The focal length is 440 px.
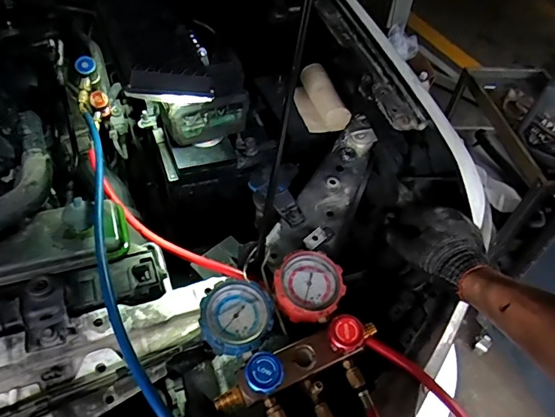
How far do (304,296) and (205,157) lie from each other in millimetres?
254

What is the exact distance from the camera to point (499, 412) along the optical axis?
135.6cm

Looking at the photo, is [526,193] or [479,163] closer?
[526,193]

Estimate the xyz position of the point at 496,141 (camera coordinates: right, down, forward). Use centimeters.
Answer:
(72.7, -22.1, 146.6)

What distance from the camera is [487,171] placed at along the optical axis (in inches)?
58.13

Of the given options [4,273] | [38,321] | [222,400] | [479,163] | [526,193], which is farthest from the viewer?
[479,163]

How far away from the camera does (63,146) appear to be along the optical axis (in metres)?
0.787

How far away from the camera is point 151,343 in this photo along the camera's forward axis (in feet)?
1.548

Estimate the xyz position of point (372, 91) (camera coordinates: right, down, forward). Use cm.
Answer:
(13.5, -16.6, 62.8)

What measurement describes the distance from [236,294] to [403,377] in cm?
18.7

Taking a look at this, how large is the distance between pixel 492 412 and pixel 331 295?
1228 millimetres

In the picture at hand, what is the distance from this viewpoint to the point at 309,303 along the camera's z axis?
44.9cm

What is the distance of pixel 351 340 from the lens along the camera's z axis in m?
0.403

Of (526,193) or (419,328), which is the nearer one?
(419,328)

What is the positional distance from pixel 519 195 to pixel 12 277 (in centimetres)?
137.6

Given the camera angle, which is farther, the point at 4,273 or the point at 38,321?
the point at 4,273

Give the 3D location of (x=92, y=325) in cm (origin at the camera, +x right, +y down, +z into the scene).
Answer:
(-19.4, 12.2, 46.2)

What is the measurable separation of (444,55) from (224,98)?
1536mm

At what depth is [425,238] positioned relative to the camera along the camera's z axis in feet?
1.662

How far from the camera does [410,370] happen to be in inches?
17.44

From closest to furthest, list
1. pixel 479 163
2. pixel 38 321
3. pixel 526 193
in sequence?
pixel 38 321
pixel 526 193
pixel 479 163

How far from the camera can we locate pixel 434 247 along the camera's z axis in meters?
0.496

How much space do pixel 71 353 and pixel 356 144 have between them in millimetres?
460
